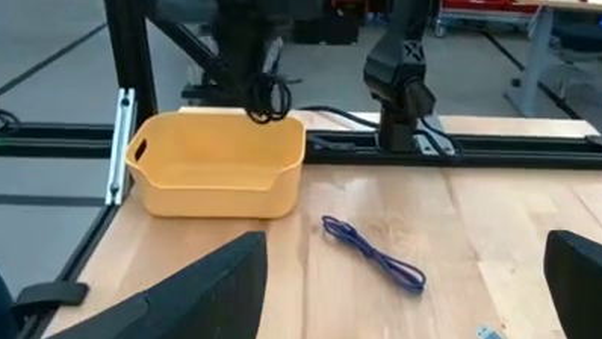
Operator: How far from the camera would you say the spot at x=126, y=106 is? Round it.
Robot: Estimated at 0.64 metres.
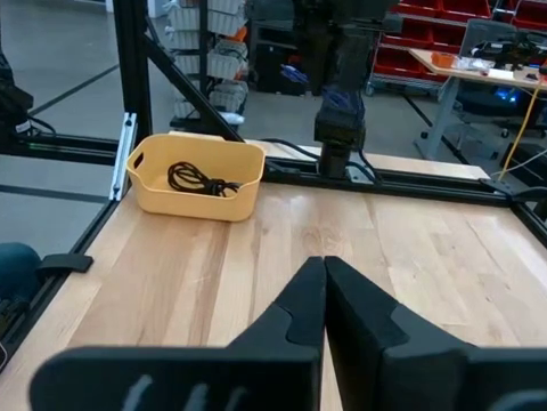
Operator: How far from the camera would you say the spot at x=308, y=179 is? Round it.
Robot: Estimated at 0.68 metres.
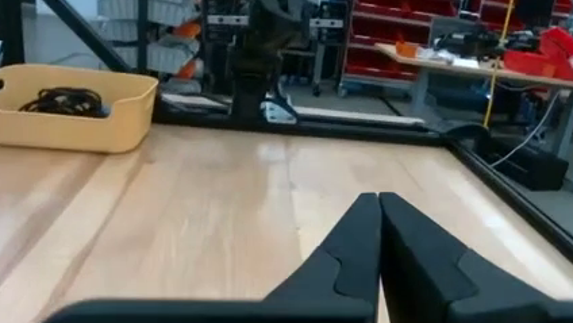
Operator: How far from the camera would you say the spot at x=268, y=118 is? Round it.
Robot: Estimated at 0.73 metres.
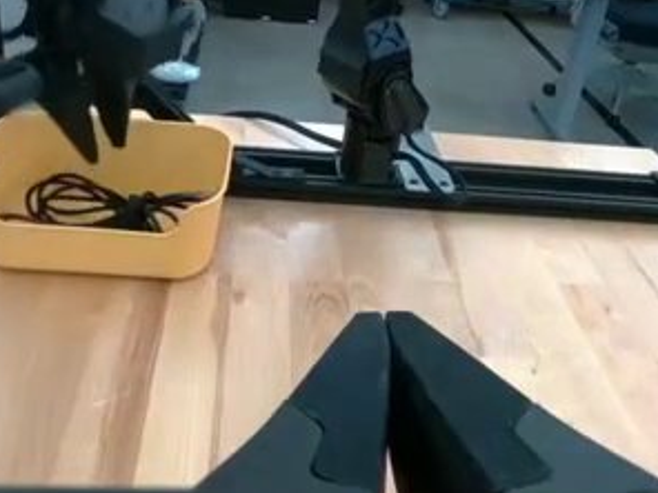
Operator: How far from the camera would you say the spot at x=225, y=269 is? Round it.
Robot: Estimated at 0.58 metres.
